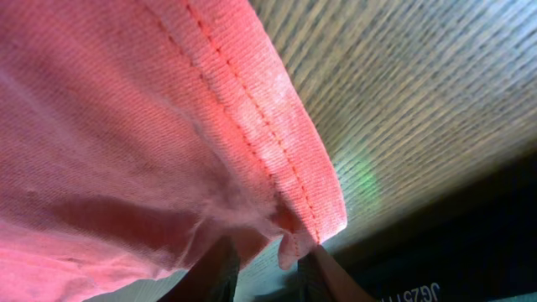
Q: In which direction and by how much should the end effector translate sideways to align with the orange cloth seen at (163,155), in cm? Leave out the unit. Positive means right.
A: -2.8
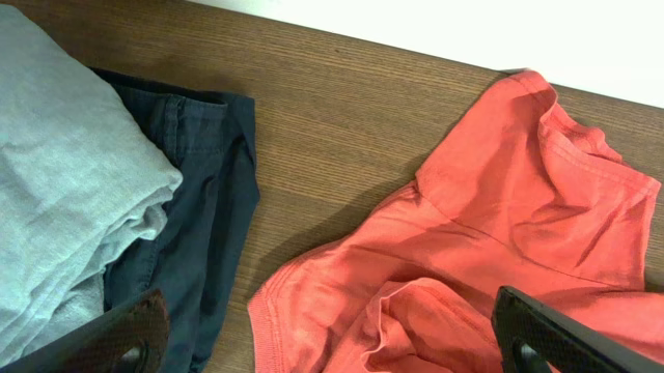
Q: In which direction and by how much should the end effector translate sideways to align with the navy garment seen at (197,123), in cm? Leave out the unit. Use signs: + is right.
A: -9.6
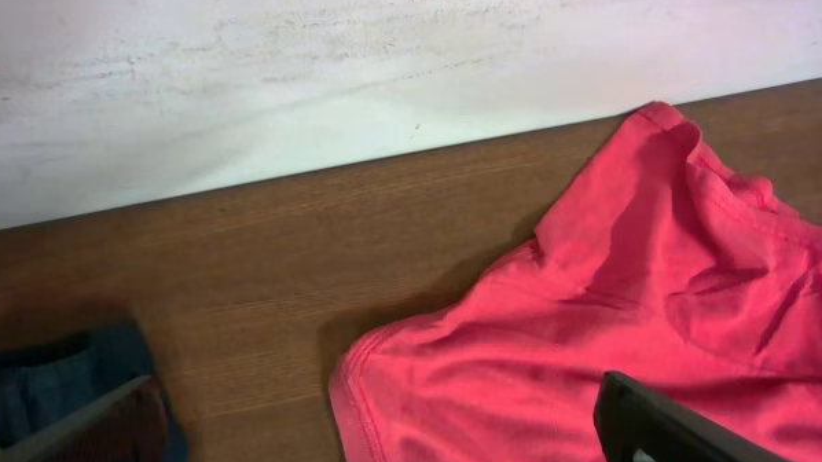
Q: In which direction and by how much should the end effector translate sideways to align with the navy garment seen at (14,389), in cm? Leave out the unit. Positive means right.
A: -18.6
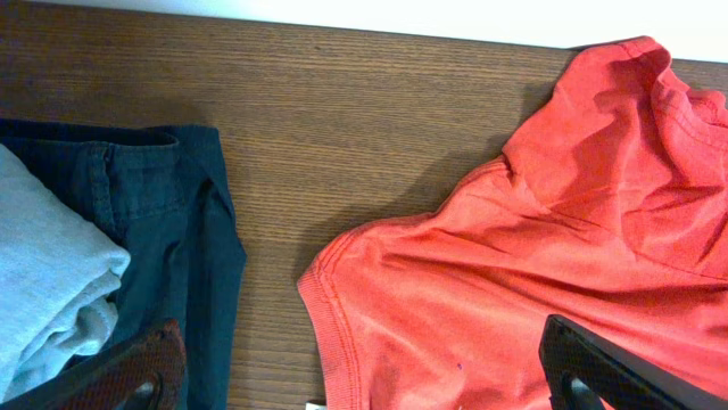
Q: In which direction and by how much should the end effector translate sideways to align with the navy garment seen at (140,178), in cm? Leave out the unit. Positive means right.
A: -11.5
